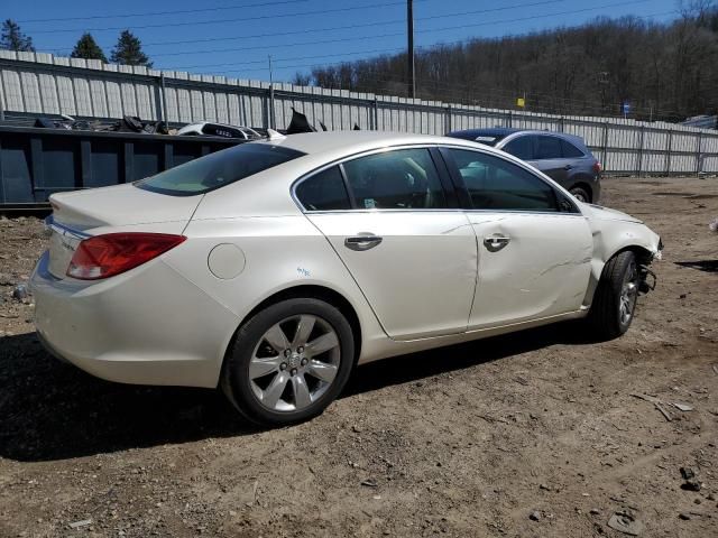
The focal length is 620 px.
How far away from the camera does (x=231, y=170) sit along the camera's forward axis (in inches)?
138

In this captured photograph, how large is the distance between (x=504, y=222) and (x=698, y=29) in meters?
87.0

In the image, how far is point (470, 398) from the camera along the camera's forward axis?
378 cm

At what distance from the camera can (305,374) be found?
10.8 ft

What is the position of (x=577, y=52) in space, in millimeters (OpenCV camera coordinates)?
(25989, -25855, 74000)

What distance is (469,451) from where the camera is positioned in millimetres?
3156

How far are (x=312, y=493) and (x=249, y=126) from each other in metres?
17.2

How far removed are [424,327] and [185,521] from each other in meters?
1.75

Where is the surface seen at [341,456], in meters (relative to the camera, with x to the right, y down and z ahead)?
(-0.09, 0.93, 3.07)

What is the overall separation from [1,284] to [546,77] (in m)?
72.5

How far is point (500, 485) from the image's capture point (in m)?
2.86

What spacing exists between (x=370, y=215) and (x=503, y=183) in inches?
47.8

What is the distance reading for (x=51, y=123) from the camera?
10234mm

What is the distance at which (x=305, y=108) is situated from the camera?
19.6 metres

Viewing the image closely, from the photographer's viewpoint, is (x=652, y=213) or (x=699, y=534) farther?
(x=652, y=213)

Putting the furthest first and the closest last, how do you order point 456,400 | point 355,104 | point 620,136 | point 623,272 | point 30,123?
point 620,136, point 355,104, point 30,123, point 623,272, point 456,400

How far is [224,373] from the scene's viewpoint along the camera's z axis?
9.96 ft

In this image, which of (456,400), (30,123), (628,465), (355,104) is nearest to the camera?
(628,465)

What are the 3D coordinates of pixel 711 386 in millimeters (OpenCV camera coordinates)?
(2305, 766, 4059)

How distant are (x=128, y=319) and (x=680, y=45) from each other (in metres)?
85.4

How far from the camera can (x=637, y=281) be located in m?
5.00

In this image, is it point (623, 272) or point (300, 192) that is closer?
point (300, 192)

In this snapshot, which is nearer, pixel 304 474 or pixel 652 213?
pixel 304 474
